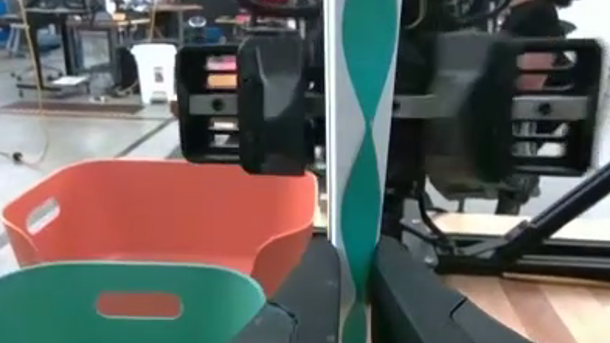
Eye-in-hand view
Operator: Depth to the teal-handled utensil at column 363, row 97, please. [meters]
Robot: Roughly 0.09 m
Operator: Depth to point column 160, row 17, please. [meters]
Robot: Roughly 5.13 m
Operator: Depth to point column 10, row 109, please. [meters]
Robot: Roughly 4.85 m
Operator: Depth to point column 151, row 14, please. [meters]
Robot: Roughly 5.02 m
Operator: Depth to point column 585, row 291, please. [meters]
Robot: Roughly 0.55 m
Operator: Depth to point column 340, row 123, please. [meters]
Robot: Roughly 0.09 m
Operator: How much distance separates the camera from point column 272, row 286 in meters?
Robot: Roughly 0.41 m
